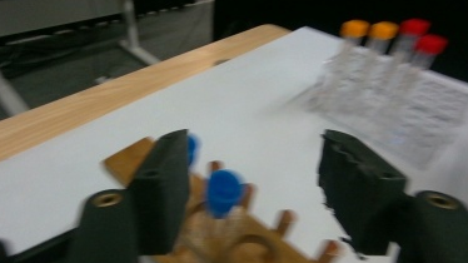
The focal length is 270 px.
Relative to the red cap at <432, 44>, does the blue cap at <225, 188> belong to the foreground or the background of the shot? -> the foreground
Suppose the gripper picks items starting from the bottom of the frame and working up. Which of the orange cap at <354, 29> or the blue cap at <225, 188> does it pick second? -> the orange cap
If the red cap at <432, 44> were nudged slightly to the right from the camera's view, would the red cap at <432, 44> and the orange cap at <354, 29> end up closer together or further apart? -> further apart
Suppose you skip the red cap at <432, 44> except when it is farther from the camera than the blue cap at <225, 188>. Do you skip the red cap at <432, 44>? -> no
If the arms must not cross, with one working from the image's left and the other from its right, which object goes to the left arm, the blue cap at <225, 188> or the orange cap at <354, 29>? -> the blue cap
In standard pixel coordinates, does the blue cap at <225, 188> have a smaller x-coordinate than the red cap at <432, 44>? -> yes
